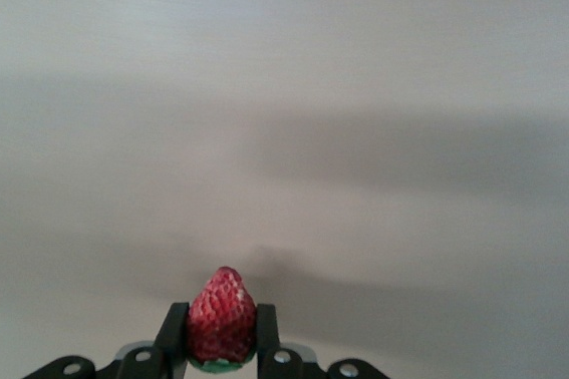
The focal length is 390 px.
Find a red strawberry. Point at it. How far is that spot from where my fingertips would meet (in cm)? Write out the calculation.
Where the fingertips would meet: pixel (224, 327), depth ≈ 16.4 cm
Red strawberry: pixel (222, 317), depth ≈ 13.7 cm
Ahead = object depth − fingertip depth = 13.7 − 16.4 = -2.7 cm
Right of the fingertips ≈ 0.1 cm
Down from the fingertips ≈ -1.3 cm
Distance = √(ahead² + right² + down²) = √((-2.7)² + 0.1² + (-1.3)²) = 3.0 cm
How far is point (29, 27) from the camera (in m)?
0.180
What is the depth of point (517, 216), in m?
0.165
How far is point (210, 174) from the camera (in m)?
0.185
